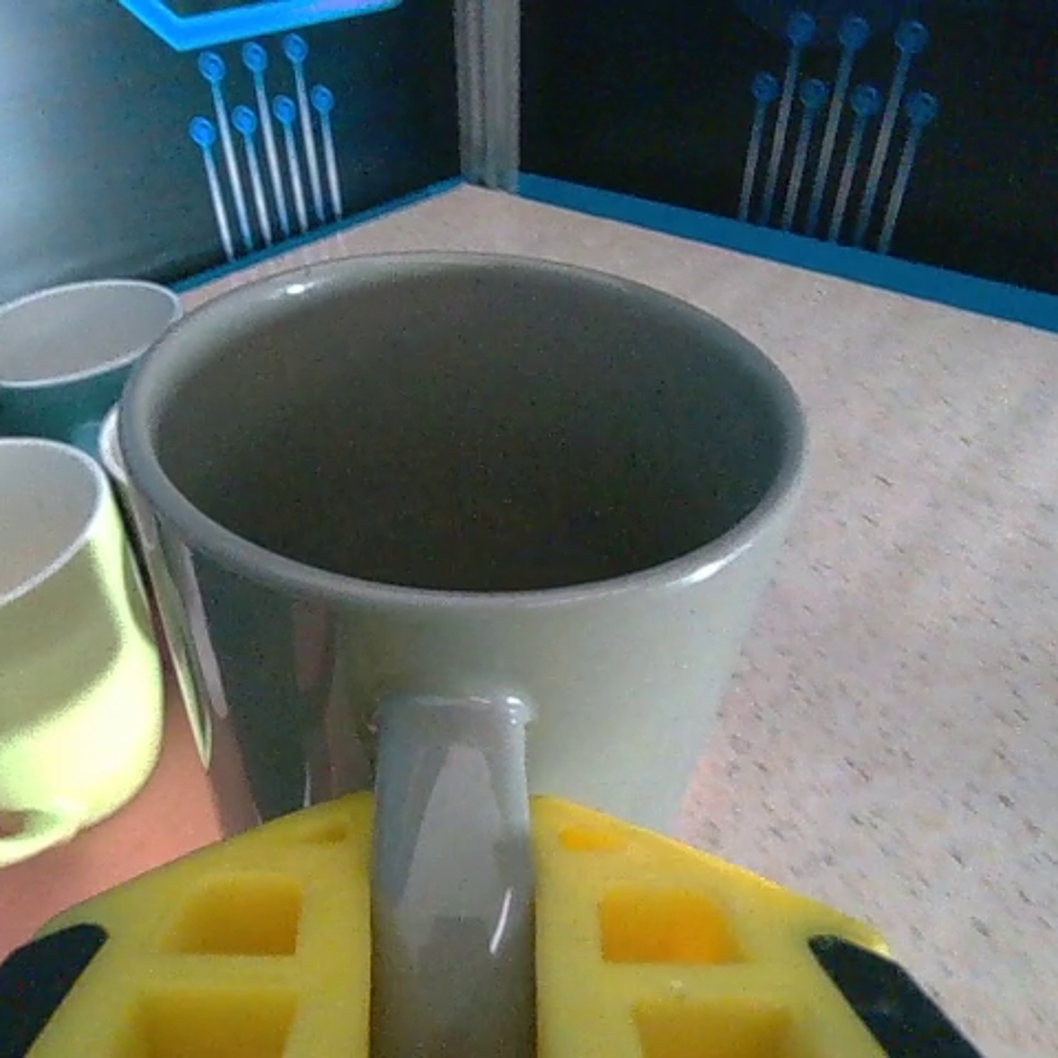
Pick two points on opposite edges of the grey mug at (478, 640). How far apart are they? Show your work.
Real size ≈ 6.1 cm
Opposite edges: (216, 713), (773, 560)
Size in pixels = sqrt((773 - 216)^2 + (713 - 560)^2) = 578 px
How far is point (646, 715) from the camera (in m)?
0.087
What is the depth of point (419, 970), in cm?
6.2
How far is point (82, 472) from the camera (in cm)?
24.3
